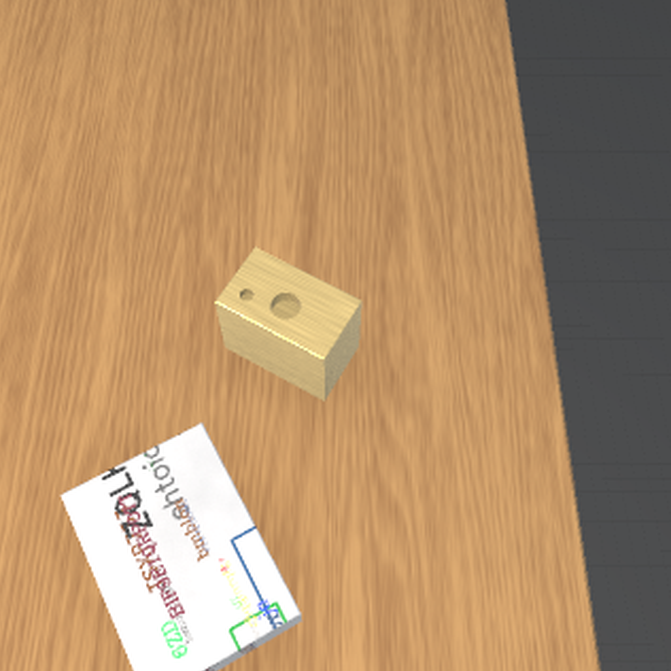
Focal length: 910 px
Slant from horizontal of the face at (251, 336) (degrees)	90
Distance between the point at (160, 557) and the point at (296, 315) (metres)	0.159
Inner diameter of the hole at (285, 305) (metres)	0.018
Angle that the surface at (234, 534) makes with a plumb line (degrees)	90
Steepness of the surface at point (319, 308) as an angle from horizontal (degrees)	0
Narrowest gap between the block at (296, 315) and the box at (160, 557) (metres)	0.057
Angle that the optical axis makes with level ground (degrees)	64
